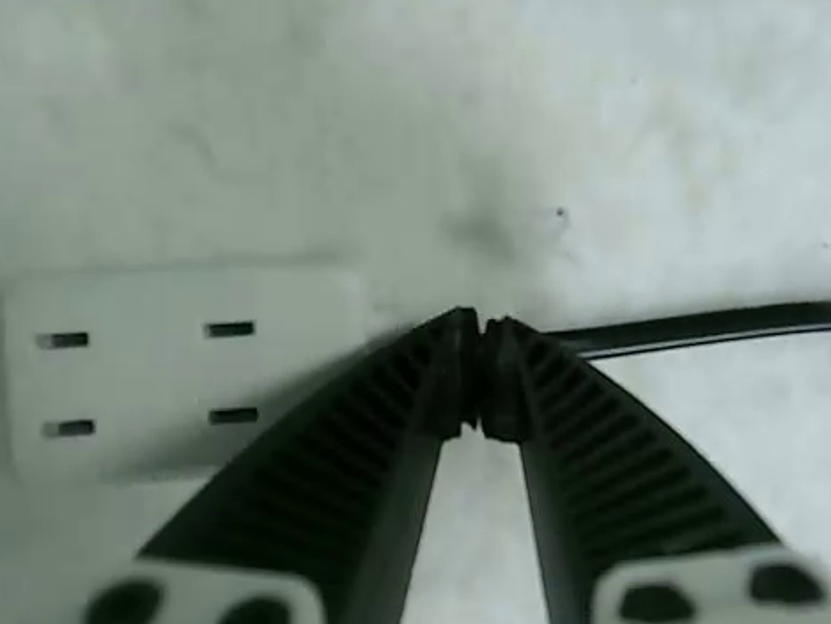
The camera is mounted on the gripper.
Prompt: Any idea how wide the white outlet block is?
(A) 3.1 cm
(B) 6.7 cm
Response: A

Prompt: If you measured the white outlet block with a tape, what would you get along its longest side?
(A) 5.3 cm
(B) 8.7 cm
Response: A

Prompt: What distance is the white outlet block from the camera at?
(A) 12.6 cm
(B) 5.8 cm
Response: A

